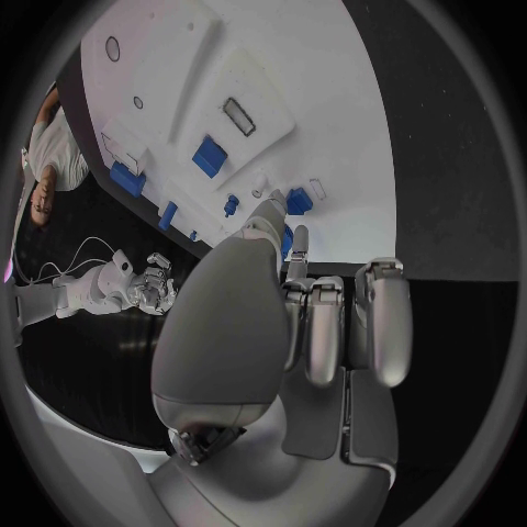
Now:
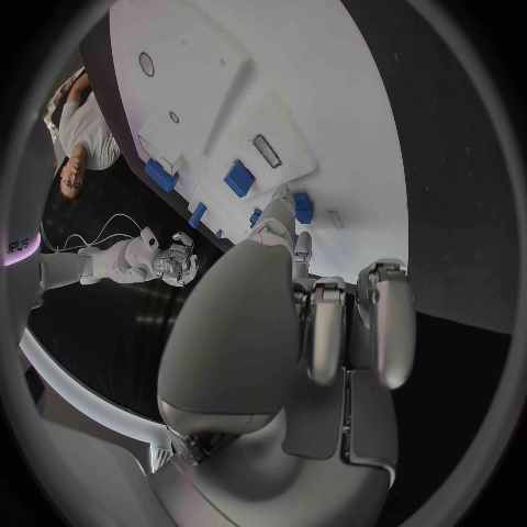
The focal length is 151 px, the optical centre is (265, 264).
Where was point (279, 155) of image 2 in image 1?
[252, 118]
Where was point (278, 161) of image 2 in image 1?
[251, 127]
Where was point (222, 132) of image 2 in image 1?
[189, 110]
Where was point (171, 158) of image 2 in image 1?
[136, 153]
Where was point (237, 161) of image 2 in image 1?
[206, 137]
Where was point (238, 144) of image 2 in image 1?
[207, 116]
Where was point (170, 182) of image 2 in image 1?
[137, 185]
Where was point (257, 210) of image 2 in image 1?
[232, 197]
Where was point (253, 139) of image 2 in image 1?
[223, 106]
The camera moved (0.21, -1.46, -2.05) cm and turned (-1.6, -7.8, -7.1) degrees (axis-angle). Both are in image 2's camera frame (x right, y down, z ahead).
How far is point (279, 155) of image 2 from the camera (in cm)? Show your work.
In image 1: (252, 118)
Lens distortion: too large to triangulate
Estimated depth ≈ 9.9 cm
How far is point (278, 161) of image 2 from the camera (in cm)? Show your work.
In image 1: (251, 127)
Lens distortion: too large to triangulate
Estimated depth ≈ 10.4 cm
